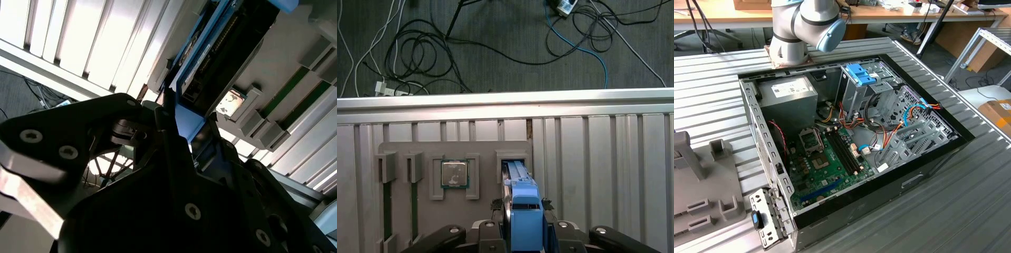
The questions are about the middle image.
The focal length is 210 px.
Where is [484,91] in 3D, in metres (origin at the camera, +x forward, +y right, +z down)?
(1.124, -0.111, -0.205)

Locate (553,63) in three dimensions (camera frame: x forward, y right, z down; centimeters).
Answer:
(113.3, 26.4, -36.0)

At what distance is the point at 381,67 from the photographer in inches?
44.17

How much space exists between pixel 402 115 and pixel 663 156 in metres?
0.376

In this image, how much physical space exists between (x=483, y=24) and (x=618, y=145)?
3.460 ft

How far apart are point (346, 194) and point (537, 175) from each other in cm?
26.5

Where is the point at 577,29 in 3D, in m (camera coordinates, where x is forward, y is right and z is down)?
(1.136, 0.399, -0.546)

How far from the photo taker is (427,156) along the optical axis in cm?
27.7

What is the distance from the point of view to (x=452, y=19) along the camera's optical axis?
3.677 feet

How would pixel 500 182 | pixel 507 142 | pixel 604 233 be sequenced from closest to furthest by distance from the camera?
pixel 604 233, pixel 500 182, pixel 507 142

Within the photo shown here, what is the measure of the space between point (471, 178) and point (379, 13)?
127.1 centimetres

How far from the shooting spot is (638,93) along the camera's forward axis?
29.4 centimetres

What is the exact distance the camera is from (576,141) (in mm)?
294

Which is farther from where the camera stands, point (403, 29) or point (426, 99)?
point (403, 29)

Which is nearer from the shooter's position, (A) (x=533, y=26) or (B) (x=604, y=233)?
(B) (x=604, y=233)

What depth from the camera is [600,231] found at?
4.08 inches

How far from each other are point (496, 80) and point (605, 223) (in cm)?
94.0

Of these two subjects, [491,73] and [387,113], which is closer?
[387,113]

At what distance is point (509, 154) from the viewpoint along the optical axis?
25.6 centimetres

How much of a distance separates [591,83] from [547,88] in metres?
0.245

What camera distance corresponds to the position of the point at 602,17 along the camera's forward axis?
44.81 inches

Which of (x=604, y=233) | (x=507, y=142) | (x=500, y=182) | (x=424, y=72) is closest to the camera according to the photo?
(x=604, y=233)

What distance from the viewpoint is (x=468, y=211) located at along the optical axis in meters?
0.282
